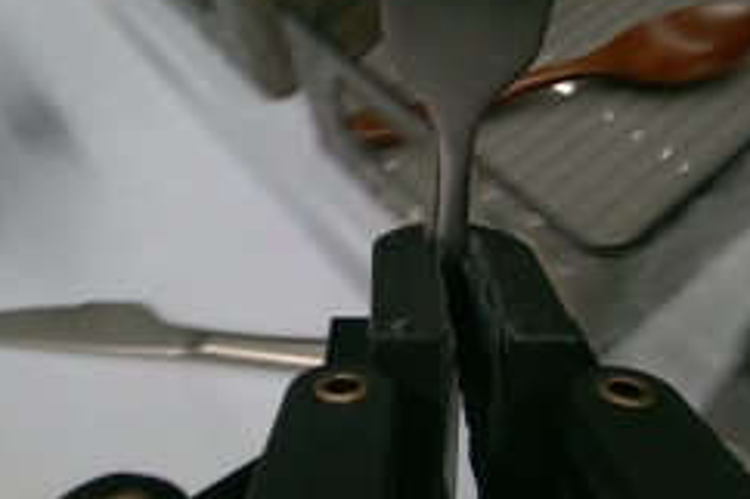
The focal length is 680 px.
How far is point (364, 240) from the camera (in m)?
0.26
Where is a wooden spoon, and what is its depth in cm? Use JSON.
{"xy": [689, 44], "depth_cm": 27.7}
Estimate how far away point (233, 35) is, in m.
0.30
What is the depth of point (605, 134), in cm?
27.8
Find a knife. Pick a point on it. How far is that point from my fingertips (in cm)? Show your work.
Where the fingertips would meet: pixel (430, 269), depth ≈ 11.2 cm
Knife: pixel (116, 330), depth ≈ 25.0 cm
Forward = object depth - fingertip depth = 25.0 - 11.2 = 13.8 cm
Right of the fingertips ≈ -10.6 cm
Down from the fingertips ≈ 3.1 cm
Straight-line distance = √(forward² + right² + down²) = √(13.8² + (-10.6)² + 3.1²) = 17.7 cm
